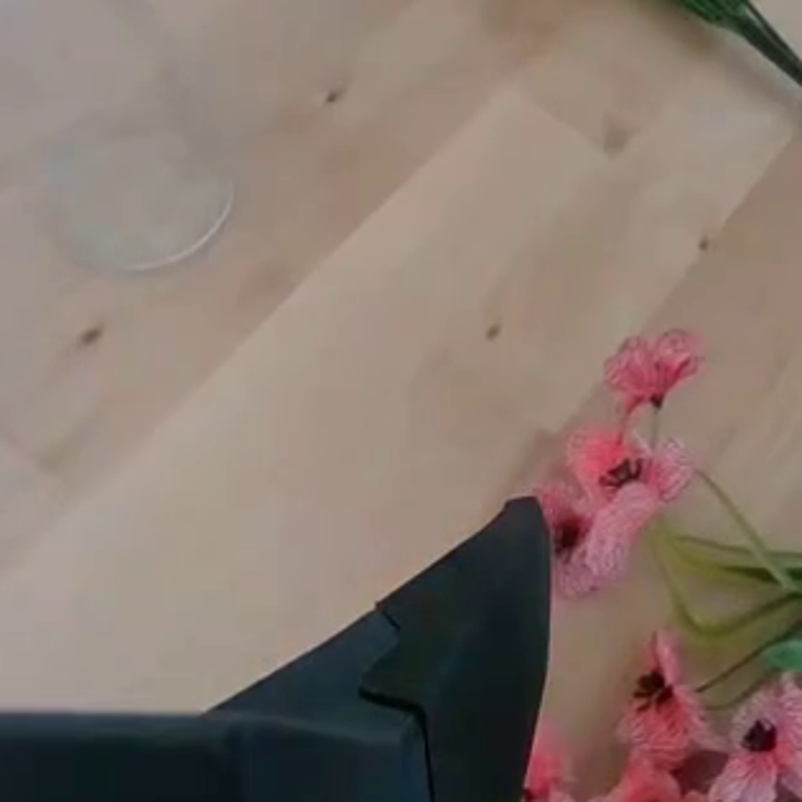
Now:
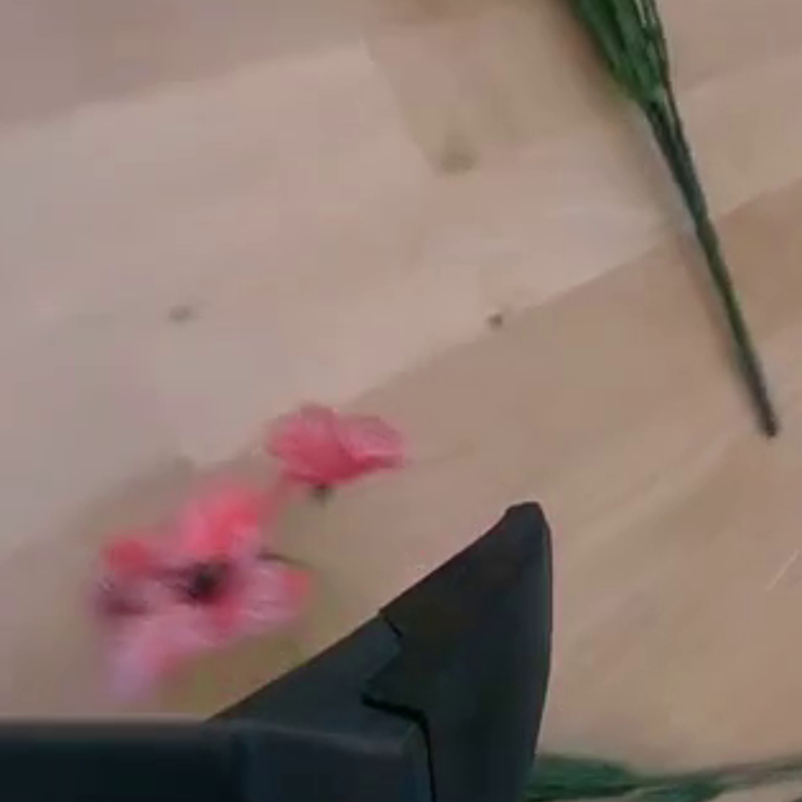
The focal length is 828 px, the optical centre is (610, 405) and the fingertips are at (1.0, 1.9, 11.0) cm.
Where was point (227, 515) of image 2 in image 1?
[599, 444]
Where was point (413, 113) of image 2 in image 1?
[570, 116]
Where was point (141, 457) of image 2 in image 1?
[517, 438]
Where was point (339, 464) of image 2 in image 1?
[661, 377]
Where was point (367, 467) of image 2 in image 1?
[679, 372]
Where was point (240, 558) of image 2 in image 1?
[645, 446]
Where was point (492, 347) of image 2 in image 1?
[712, 263]
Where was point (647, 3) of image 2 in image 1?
out of view
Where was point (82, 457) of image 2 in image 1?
[481, 451]
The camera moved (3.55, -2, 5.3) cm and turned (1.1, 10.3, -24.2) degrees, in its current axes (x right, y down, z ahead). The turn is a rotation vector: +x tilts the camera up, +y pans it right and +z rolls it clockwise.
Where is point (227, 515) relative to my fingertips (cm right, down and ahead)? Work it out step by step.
Same point in image 1: (599, 444)
Lens distortion: small
With the camera's turn undone = (599, 444) rotated by (-1.1, -10.3, 24.2) degrees = (434, 421)
Shift in x = 434 - 227 = 207 px
Pixels from centre = 434 - 610 = -176 px
Depth = (focal length * move right - pixels from centre * move ahead) / shift = (828 * 3.55 - (-176) * 5.3) / 207 = (2939.4 - (-932.8)) / 207 = 3872.2 / 207 = 18.7 cm
Right of the camera = (x - centre x) * depth / focal length = (227 - 610) * 18.7 / 828 = -8.6 cm
Down from the camera = (y - centre y) * depth / focal length = (515 - 405) * 18.7 / 828 = 2.5 cm
From the fingertips = (right, down, depth) - fingertips = (-8.6, 2.5, 18.7) - (1.0, 1.9, 11.0) = (-9.6, 0.6, 7.7) cm
Between the fingers? no
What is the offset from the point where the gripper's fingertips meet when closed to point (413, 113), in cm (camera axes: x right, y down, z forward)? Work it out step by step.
Same point in image 1: (570, 116)
Lens distortion: small
With the camera's turn undone = (570, 116) rotated by (-1.1, -10.3, 24.2) degrees = (544, 108)
Shift in x = 544 - 413 = 131 px
Pixels from centre = 544 - 610 = -66 px
Depth = (focal length * move right - pixels from centre * move ahead) / shift = (828 * 3.55 - (-66) * 5.3) / 131 = (2939.4 - (-349.8)) / 131 = 3289.2 / 131 = 25.1 cm
Right of the camera = (x - centre x) * depth / focal length = (413 - 610) * 25.1 / 828 = -6.0 cm
Down from the camera = (y - centre y) * depth / focal length = (113 - 405) * 25.1 / 828 = -8.9 cm
From the fingertips = (right, down, depth) - fingertips = (-6.0, -8.9, 25.1) - (1.0, 1.9, 11.0) = (-7.0, -10.8, 14.1) cm
Between the fingers? no
